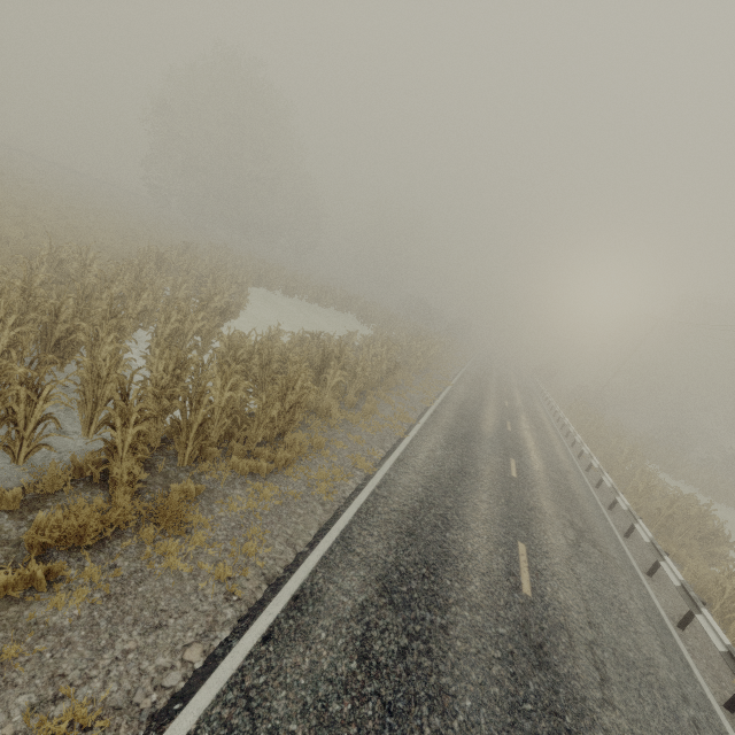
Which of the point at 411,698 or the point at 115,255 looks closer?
the point at 411,698

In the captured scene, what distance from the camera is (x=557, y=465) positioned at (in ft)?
52.7

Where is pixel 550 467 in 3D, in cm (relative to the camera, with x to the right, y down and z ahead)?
(761, 418, 1527)

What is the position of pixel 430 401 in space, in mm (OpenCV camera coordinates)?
(2988, 1618, 17547)

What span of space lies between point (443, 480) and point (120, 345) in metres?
8.50

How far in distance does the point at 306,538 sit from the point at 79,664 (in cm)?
325

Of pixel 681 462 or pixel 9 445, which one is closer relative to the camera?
pixel 9 445

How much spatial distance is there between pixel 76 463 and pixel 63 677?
308cm

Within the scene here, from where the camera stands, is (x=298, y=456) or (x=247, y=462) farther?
(x=298, y=456)

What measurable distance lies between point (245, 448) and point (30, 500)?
133 inches

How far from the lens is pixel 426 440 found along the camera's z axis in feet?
40.9

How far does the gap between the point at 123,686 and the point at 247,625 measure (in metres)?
1.29

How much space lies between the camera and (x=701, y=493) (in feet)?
87.1

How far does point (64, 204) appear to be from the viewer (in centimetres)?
2347

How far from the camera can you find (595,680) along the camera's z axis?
19.0 ft

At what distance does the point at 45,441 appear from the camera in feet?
20.8

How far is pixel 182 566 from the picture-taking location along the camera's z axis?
4941mm

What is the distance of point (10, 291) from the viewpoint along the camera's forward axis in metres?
7.75

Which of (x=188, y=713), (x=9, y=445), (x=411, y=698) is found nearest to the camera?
(x=188, y=713)

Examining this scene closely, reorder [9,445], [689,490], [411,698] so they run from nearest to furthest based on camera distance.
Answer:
[411,698]
[9,445]
[689,490]
